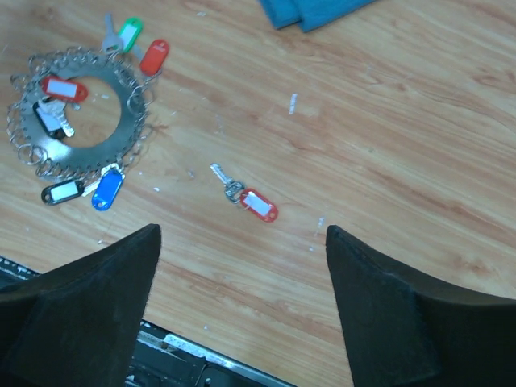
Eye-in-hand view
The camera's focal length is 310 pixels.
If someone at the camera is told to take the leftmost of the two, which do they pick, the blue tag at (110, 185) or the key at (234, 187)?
The blue tag
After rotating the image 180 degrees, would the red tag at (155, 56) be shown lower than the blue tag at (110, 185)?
Yes
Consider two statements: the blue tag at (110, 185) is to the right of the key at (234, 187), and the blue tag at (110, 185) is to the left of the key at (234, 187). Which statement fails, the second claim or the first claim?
The first claim
